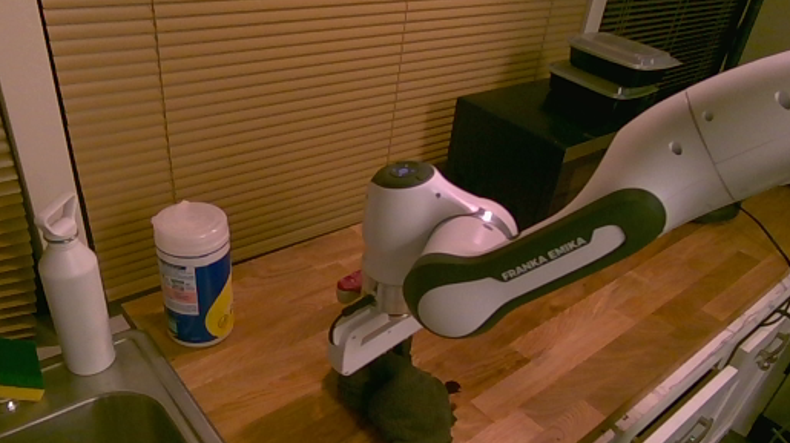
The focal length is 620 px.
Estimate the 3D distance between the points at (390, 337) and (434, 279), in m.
0.214
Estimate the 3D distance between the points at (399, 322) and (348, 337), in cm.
8.7
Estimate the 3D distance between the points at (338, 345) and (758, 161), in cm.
46.9
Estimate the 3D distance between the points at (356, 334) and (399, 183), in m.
0.196
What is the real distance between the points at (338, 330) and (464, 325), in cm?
18.3
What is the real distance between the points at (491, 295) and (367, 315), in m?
0.205
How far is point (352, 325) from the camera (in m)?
0.737
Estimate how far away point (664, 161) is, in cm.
52.0
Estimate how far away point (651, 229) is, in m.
0.524
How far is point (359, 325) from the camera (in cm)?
73.7
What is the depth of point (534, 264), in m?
0.560
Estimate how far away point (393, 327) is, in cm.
78.6
